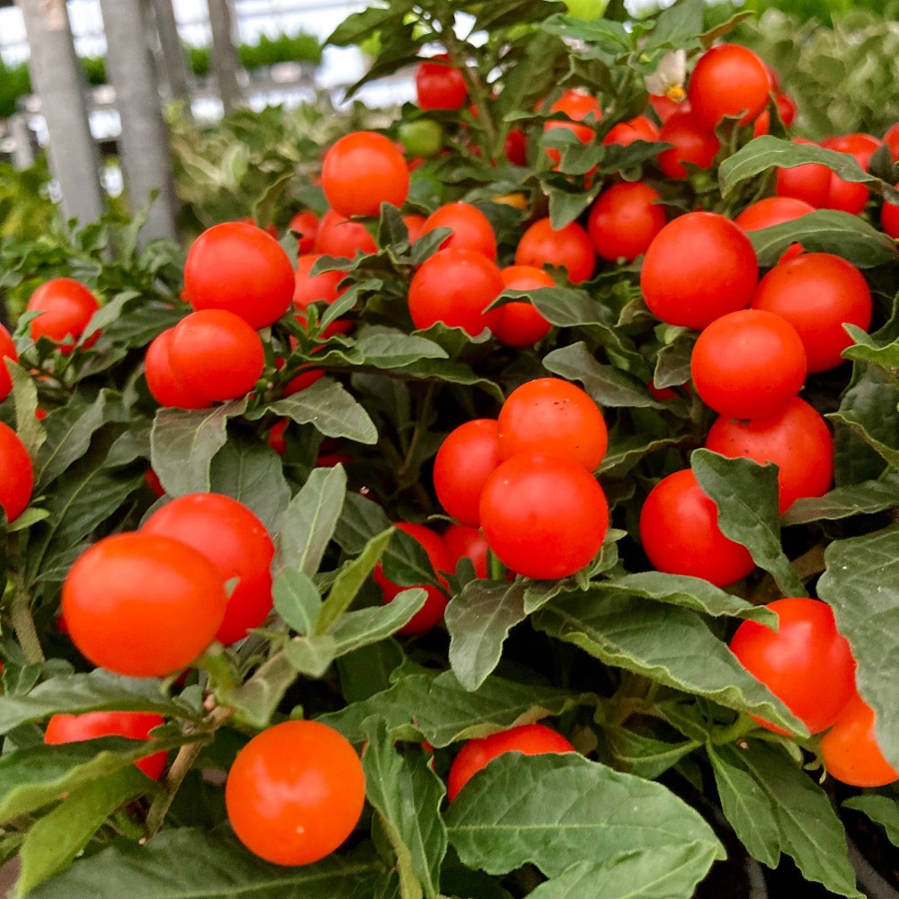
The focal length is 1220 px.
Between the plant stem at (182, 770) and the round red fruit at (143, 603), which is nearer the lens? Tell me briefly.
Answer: Looks like the round red fruit.
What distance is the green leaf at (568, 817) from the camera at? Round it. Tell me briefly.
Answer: That's 0.16 m.
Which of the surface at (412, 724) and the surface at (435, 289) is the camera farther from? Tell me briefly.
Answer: The more distant is the surface at (435, 289).
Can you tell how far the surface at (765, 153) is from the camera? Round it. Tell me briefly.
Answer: About 0.18 m.
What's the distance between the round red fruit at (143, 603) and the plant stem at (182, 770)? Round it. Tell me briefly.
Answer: Looks like 0.04 m.
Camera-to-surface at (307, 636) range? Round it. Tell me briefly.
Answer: 0.14 m.
